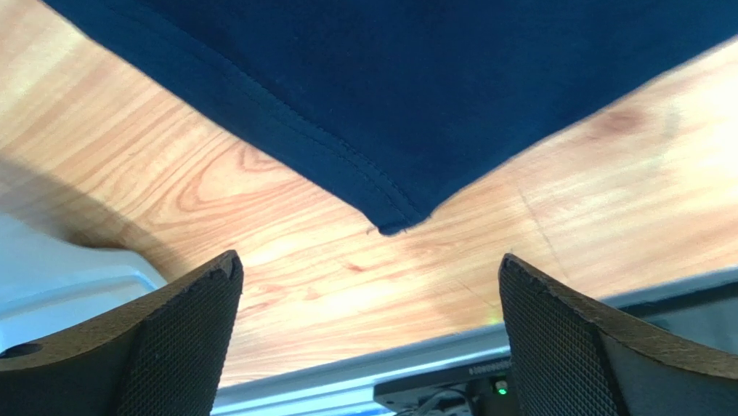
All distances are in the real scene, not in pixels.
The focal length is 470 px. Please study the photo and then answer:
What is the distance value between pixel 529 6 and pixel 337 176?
0.292 ft

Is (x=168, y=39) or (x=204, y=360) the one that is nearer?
(x=204, y=360)

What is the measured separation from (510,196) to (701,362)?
0.403 ft

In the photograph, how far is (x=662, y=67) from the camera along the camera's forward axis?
0.453ft

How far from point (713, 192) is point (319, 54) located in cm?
15.7

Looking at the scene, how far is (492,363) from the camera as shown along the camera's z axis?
0.301m

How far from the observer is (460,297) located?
24.9 cm

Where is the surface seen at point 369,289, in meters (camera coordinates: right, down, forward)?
(0.000, 0.042, 0.249)

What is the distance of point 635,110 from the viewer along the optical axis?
0.151 meters

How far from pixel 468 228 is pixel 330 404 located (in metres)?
0.253

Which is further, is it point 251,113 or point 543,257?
point 543,257

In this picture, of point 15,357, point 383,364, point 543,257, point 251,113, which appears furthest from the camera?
point 383,364

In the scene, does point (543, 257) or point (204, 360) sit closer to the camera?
point (204, 360)

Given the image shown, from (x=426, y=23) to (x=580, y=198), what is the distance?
9.9 centimetres

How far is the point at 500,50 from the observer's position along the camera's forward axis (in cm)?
13.7

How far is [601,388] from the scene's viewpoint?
0.082 metres

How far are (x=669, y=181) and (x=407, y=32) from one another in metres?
0.116

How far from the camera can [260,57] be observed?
5.67 inches

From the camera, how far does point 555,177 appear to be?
6.96 inches

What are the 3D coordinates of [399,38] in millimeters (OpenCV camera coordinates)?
(9, -49, 136)

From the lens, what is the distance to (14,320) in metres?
0.171

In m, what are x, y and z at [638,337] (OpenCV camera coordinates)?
(0.047, 0.022, 0.082)

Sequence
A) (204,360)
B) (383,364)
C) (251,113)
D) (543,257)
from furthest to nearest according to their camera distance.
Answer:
(383,364) → (543,257) → (251,113) → (204,360)
